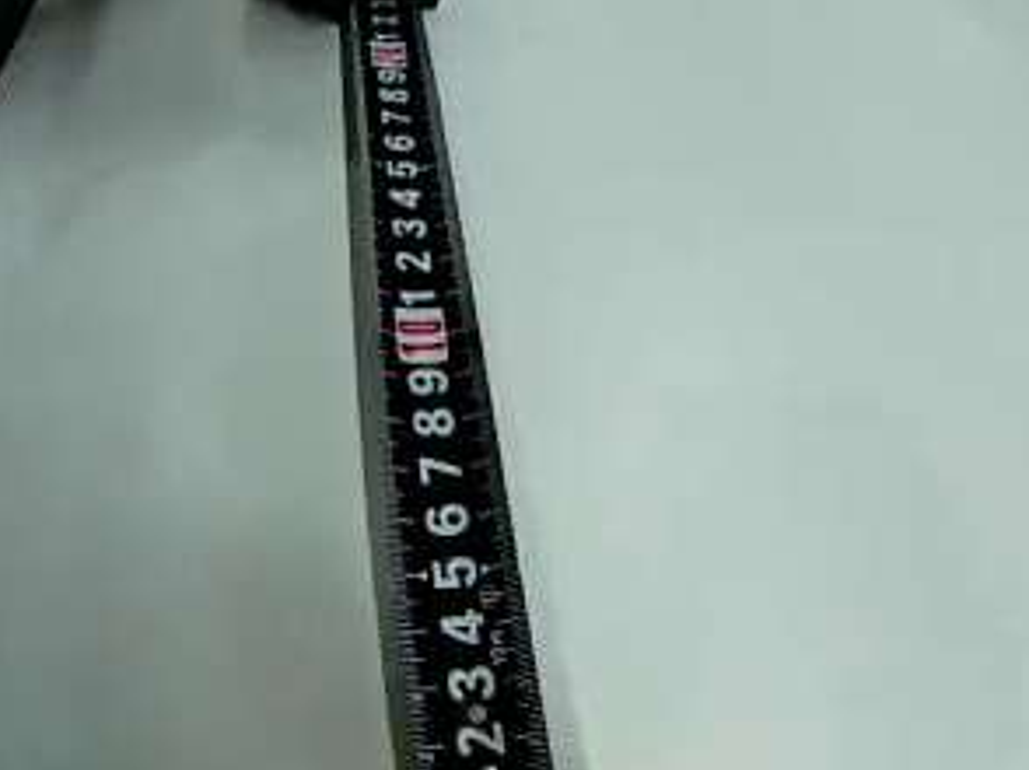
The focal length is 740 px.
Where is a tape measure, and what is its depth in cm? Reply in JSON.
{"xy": [456, 610], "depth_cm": 11.9}
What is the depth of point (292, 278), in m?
0.170
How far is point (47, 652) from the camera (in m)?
0.135
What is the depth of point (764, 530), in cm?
14.8
